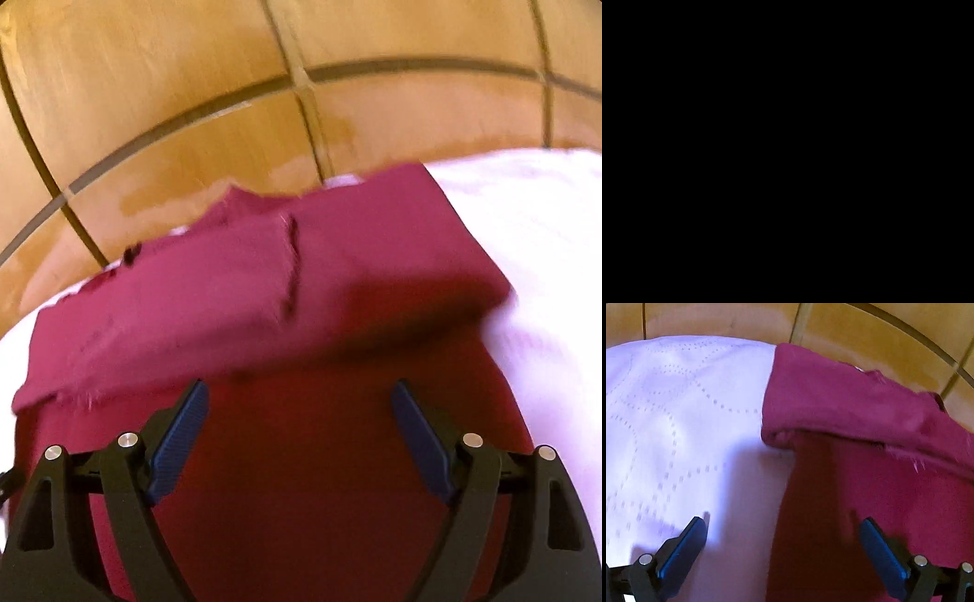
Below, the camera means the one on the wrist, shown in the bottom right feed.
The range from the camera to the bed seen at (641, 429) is 5.4 inches.
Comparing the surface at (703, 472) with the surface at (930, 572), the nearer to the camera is the surface at (930, 572).
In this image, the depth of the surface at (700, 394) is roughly 7.3 inches.
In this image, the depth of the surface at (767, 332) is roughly 12.7 inches.
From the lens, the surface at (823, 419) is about 6.4 inches away.
